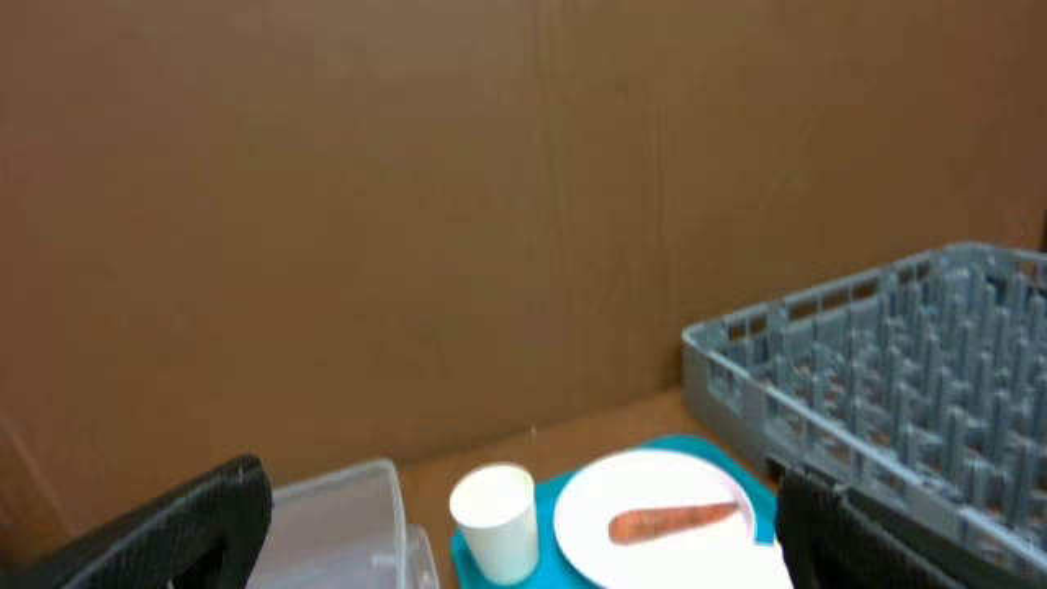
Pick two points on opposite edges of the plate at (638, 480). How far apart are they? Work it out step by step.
Actual size ≈ 18.7 cm
Opposite edges: (555, 521), (753, 516)
Size in the image = sqrt((753 - 555)^2 + (521 - 516)^2) = 198 px
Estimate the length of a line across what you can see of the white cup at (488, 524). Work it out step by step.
Actual size ≈ 6.6 cm
Opposite edges: (458, 527), (535, 521)
Size in the image = sqrt((535 - 458)^2 + (527 - 521)^2) = 77 px
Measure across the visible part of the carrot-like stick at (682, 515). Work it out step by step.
Actual size ≈ 12.6 cm
Opposite edges: (608, 531), (736, 504)
Size in the image = sqrt((736 - 608)^2 + (531 - 504)^2) = 131 px
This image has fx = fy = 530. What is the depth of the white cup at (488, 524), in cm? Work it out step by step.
Distance from the camera = focal length * actual size / size in the image = 530 * 6.6 / 77 = 45.4 cm
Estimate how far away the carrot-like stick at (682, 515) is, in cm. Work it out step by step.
Distance from the camera = focal length * actual size / size in the image = 530 * 12.6 / 131 = 51.0 cm
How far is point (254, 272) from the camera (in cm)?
57.7
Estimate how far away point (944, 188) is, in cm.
75.4
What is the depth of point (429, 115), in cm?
56.4
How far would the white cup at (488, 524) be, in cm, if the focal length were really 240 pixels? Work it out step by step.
Distance from the camera = focal length * actual size / size in the image = 240 * 6.6 / 77 = 20.6 cm
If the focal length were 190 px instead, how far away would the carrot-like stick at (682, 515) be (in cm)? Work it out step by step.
Distance from the camera = focal length * actual size / size in the image = 190 * 12.6 / 131 = 18.3 cm
